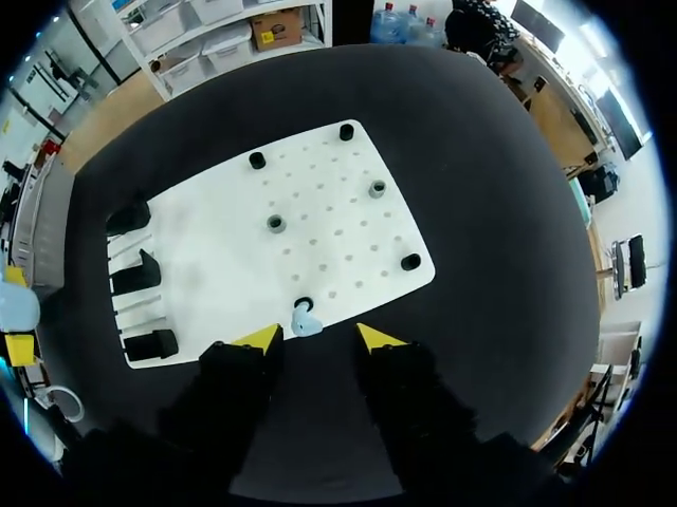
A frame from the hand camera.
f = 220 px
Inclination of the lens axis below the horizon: 79 degrees
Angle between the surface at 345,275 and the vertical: 89 degrees
